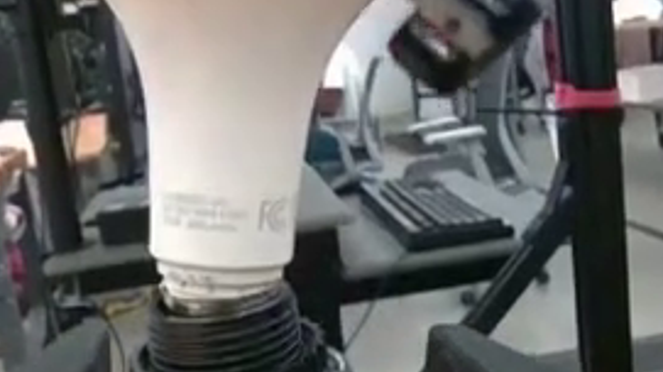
1. How far is the spot at pixel [568, 59] to the spot at pixel [541, 368]? (Unit: millimeters) Roughly is fine.
About 615 mm
2. Depth reading at the spot at pixel [245, 52]? (Unit: millimeters) Roughly is fine.
About 156 mm
3. Which is farther out, the spot at pixel [541, 368] or the spot at pixel [600, 42]?
The spot at pixel [600, 42]
